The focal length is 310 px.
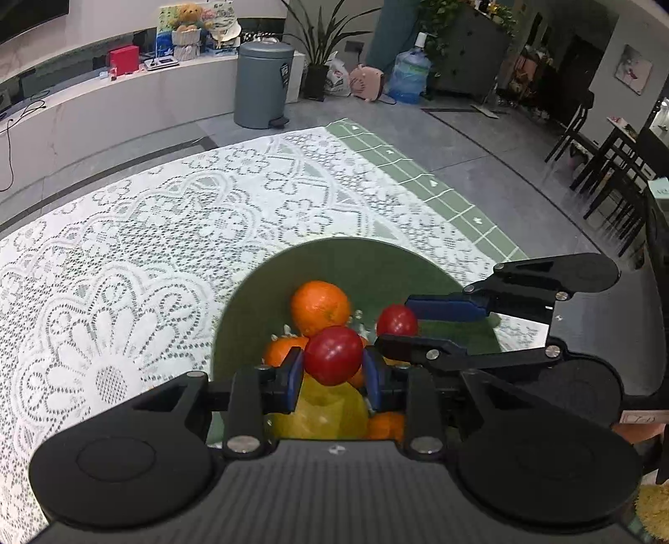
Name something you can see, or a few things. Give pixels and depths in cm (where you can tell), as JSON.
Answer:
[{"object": "lace cloth", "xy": [125, 251]}, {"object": "red tomato", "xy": [333, 356], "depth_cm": 14.3}, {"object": "green bowl", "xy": [259, 301], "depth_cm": 20.8}, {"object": "grey bin", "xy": [263, 83], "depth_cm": 113.2}]

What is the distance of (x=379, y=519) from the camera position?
0.040m

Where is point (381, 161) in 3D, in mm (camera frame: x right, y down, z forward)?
(75, -197, 492)

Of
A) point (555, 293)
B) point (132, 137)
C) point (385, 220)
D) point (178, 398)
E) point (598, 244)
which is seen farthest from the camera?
point (598, 244)

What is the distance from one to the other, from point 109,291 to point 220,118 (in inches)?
54.37

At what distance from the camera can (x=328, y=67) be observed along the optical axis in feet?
5.030

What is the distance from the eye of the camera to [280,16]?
127.5 centimetres

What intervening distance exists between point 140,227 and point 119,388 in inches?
7.30

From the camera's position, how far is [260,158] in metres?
0.425

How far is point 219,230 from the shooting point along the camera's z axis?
1.052 ft

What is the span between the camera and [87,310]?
22.6 cm

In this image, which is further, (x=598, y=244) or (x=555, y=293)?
(x=598, y=244)

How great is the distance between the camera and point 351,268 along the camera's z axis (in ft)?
0.824

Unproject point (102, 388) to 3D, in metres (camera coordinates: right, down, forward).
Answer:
(-0.192, 0.089, 0.191)

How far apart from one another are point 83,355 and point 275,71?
1.309 meters

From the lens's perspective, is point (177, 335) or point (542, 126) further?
point (542, 126)

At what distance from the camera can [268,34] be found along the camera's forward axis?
4.256ft

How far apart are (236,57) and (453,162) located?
1244 millimetres
